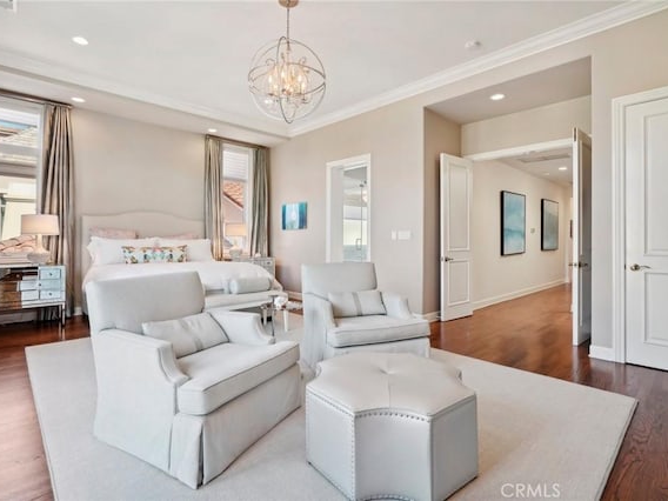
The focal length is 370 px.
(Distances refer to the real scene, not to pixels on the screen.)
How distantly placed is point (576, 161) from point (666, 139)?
756 mm

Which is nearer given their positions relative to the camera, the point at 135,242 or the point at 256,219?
the point at 135,242

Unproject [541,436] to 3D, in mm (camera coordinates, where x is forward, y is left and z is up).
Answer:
(2066, -1137, -1023)

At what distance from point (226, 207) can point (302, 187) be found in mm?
1523

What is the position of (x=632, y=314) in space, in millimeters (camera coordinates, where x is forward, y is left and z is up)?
(3332, -2616, -563)

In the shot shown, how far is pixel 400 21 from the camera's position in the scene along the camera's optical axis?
339cm

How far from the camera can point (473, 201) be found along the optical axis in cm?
593

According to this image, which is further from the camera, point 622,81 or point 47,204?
point 47,204

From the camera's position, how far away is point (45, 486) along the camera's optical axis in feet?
5.28

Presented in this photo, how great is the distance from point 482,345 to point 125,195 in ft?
17.6

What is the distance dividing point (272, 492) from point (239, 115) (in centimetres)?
561

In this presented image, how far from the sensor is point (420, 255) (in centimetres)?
492

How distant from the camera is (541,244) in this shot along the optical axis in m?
8.27

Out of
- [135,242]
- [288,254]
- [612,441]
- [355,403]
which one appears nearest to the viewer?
[355,403]

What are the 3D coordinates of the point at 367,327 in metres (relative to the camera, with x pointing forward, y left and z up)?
(2.94, -0.26, -0.61)

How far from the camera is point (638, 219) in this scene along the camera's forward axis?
3295 millimetres

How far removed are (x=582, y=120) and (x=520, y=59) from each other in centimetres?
127

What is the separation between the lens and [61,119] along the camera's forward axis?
16.0 feet

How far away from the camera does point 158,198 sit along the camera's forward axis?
5936 mm

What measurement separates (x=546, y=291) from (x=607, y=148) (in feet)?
17.2

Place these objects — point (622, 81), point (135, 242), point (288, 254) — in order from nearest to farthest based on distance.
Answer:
point (622, 81)
point (135, 242)
point (288, 254)

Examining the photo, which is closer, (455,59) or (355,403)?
(355,403)

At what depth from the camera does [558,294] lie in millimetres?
7492
